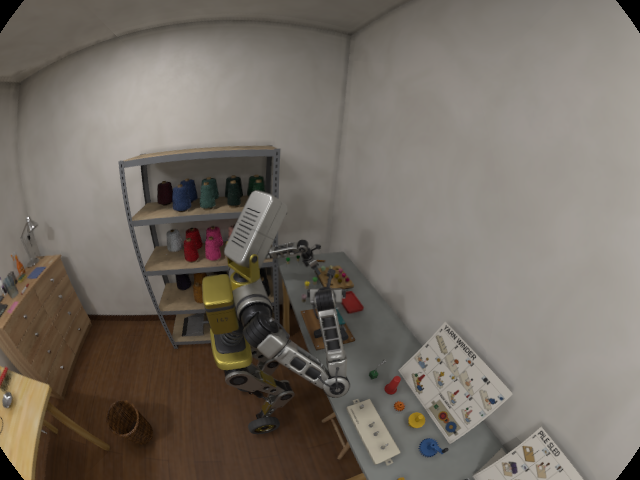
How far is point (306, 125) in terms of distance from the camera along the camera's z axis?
5.195ft

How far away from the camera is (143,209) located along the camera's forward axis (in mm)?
1268

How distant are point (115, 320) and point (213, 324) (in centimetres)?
210.2

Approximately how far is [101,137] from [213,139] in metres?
0.956

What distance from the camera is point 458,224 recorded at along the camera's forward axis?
2.607 ft

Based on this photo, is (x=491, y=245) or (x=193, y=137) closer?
(x=491, y=245)

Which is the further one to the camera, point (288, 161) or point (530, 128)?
point (288, 161)

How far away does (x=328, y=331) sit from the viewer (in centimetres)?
66.1

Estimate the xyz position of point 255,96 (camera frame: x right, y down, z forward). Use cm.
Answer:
(-45.7, -101.7, 136.5)

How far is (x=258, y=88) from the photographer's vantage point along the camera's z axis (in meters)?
1.343

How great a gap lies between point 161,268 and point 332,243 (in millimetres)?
1427

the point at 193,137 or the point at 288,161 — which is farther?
the point at 288,161

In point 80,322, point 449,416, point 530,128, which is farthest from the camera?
point 80,322

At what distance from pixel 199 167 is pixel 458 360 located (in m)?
1.883

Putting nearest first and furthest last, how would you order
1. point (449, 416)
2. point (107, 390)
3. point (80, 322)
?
point (449, 416)
point (107, 390)
point (80, 322)

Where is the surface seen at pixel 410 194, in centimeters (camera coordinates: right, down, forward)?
(44.5, -22.4, 105.5)

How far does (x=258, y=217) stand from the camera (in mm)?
728

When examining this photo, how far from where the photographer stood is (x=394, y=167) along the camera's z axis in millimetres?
1148

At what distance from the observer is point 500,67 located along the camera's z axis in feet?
1.493

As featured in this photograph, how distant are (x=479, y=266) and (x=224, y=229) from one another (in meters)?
1.712

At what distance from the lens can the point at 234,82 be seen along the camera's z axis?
4.153 feet

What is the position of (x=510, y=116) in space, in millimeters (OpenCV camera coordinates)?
(628, -407, 493)

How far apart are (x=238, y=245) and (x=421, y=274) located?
82.4 cm
